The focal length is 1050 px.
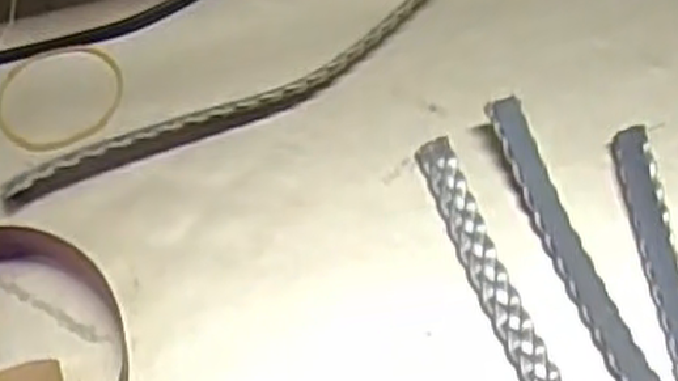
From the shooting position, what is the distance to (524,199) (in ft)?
1.24

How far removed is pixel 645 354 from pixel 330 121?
0.457 ft

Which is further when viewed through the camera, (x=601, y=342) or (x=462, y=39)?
(x=462, y=39)

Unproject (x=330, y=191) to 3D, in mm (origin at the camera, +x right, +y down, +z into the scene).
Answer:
(-3, 0, 376)

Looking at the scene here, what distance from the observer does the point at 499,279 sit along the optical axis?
360mm

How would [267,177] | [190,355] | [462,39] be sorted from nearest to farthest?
1. [190,355]
2. [267,177]
3. [462,39]

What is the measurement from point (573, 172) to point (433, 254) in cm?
6.4

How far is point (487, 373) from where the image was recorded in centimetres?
34.5

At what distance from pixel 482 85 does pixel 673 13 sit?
91mm

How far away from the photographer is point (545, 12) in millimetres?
423

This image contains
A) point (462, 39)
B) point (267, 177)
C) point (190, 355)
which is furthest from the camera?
point (462, 39)

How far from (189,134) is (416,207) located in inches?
3.37

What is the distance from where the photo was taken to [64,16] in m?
0.40

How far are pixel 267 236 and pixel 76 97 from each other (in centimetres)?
9.0

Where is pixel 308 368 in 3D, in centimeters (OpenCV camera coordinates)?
(-1.0, 5.9, 34.3)

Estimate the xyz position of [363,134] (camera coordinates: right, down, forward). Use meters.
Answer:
(0.009, -0.021, 0.390)

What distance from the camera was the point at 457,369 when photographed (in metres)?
0.35

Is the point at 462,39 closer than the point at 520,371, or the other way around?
the point at 520,371

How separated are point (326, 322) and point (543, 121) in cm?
11.7

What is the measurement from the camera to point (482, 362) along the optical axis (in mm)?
347

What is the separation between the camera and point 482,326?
13.88 inches

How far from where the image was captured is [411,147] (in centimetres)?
38.8
